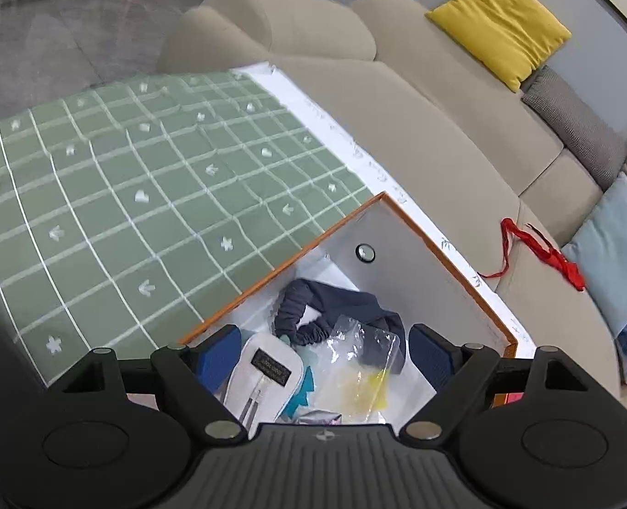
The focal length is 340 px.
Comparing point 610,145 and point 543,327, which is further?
point 610,145

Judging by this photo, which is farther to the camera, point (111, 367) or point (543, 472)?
point (111, 367)

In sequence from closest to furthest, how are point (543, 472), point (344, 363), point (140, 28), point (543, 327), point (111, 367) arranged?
point (543, 472) → point (111, 367) → point (344, 363) → point (543, 327) → point (140, 28)

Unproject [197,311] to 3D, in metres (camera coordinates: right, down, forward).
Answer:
(-0.099, 0.049, 0.279)

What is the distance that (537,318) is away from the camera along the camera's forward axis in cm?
60.5

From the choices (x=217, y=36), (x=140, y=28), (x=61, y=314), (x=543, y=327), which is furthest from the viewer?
(x=140, y=28)

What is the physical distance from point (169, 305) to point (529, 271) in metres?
0.75

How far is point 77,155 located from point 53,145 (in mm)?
37

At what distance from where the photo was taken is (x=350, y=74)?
809 millimetres

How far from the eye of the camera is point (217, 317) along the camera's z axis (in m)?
0.17

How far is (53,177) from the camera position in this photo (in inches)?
10.36

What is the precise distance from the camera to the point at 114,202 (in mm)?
289

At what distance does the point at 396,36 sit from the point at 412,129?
1.876ft

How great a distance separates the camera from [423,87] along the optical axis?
1.07m

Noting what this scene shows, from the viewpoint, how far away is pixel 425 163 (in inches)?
27.43

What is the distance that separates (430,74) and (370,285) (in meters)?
1.01

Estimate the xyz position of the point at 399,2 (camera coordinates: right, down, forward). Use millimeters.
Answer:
(322, -962, 1020)

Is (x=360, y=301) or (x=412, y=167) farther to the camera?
(x=412, y=167)

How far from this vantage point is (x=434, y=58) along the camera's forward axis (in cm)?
101.9

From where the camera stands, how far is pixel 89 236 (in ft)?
0.85

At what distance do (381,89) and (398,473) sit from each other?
95.2 cm

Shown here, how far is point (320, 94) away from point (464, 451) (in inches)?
27.72

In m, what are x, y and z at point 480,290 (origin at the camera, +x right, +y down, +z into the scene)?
(0.280, 0.062, 0.526)
